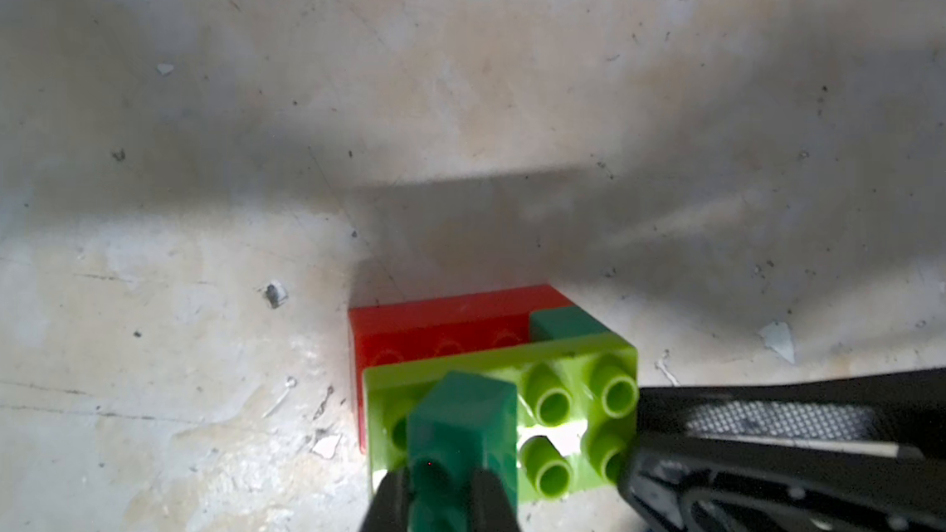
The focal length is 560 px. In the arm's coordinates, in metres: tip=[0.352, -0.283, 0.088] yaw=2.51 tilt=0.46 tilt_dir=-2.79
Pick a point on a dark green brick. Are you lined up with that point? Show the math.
Dark green brick: at (461, 415)
Where the gripper would land: (418, 426)
Gap right in the picture ≈ 0.003 m
Gap up in the picture ≈ 0.013 m
Picture right, in the arm's axes = (cos(yaw), sin(yaw)) = (cos(2.51), sin(2.51)) = (-0.807, 0.590)
Picture up, in the arm's axes = (-sin(yaw), cos(yaw)) = (-0.590, -0.807)
Move = gap right × picture right + gap up × picture up = 0.003 × (-0.807, 0.590) + 0.013 × (-0.590, -0.807) = (-0.010, -0.009) m
New position = tip + move = (0.352, -0.283) + (-0.010, -0.009) = (0.342, -0.292) m
Length of the move = √((-0.010)² + (-0.009)²) = 0.013 m
Lined up (within 0.02 m)? 0.013 < 0.02, so yes
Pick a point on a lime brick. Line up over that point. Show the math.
Lime brick: at (572, 406)
Where the gripper would land: (418, 426)
Gap right in the picture ≈ 0.035 m
Gap up in the picture ≈ 0.001 m
Picture right, in the arm's axes = (cos(yaw), sin(yaw)) = (cos(2.51), sin(2.51)) = (-0.807, 0.590)
Picture up, in the arm's axes = (-sin(yaw), cos(yaw)) = (-0.590, -0.807)
Move = gap right × picture right + gap up × picture up = 0.035 × (-0.807, 0.590) + 0.001 × (-0.590, -0.807) = (-0.029, 0.020) m
New position = tip + move = (0.352, -0.283) + (-0.029, 0.020) = (0.323, -0.263) m
Length of the move = √((-0.029)² + 0.020²) = 0.035 m
Lined up already (within 0.02 m)? 0.035 ≥ 0.02, so no
